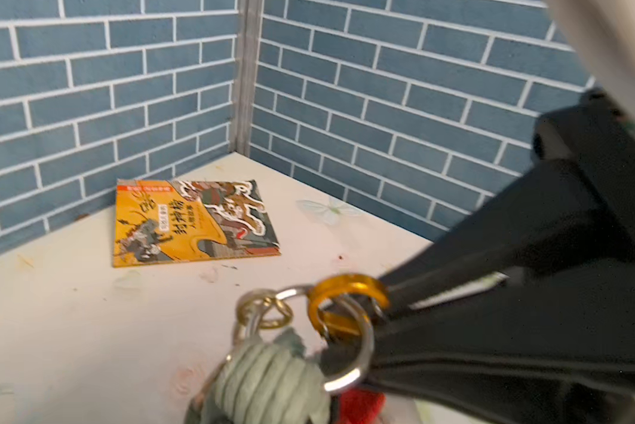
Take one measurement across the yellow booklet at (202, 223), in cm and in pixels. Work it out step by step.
Actual size ≈ 22.5 cm
Opposite edges: (115, 223), (270, 223)
Size in the image = 270 − 115 = 155 px
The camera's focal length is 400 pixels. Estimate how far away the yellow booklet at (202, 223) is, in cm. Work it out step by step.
Distance from the camera = focal length × actual size / size in the image = 400 × 22.5 / 155 = 58.1 cm
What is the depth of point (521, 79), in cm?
54.6
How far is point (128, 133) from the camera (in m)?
0.649
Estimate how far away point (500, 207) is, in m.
0.114
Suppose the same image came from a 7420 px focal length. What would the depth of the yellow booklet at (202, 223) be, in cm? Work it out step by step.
Distance from the camera = focal length × actual size / size in the image = 7420 × 22.5 / 155 = 1077.1 cm
